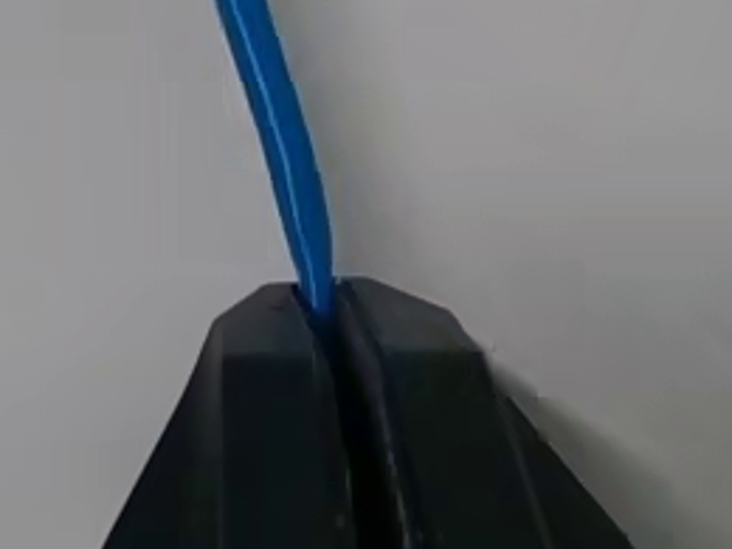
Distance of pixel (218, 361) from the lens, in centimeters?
7.8

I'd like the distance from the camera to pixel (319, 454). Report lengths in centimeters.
7.0

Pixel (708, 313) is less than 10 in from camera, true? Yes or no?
Yes.

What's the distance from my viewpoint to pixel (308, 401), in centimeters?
7.4

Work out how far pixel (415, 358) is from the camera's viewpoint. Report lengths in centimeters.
7.8

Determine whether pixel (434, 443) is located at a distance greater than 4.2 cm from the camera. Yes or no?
Yes.

